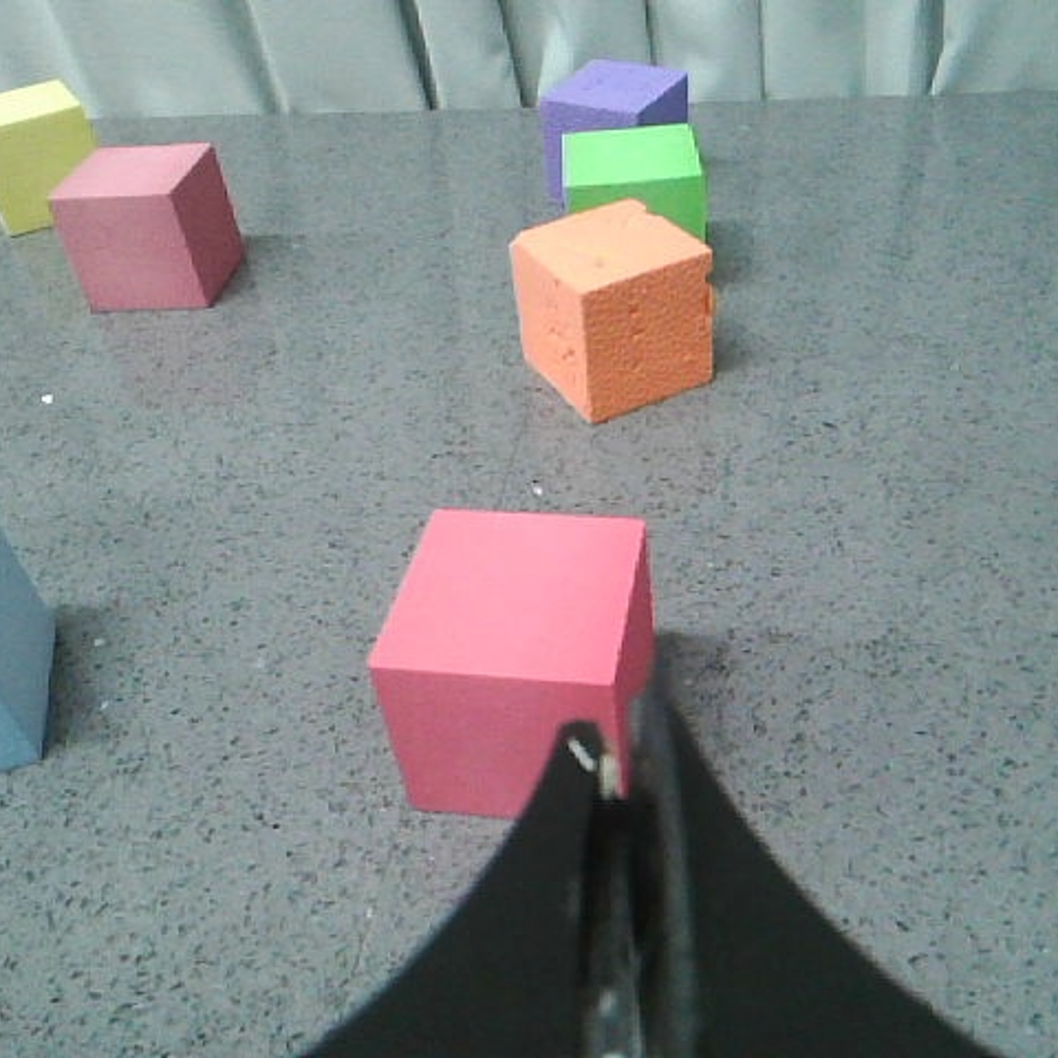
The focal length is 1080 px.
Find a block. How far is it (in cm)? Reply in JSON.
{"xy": [519, 622], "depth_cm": 27.4}
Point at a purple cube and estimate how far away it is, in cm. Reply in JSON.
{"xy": [607, 93], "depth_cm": 56.5}
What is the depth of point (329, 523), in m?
0.404
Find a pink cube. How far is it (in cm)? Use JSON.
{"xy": [142, 214], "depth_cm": 50.9}
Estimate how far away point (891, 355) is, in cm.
46.5
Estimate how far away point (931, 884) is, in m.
0.276
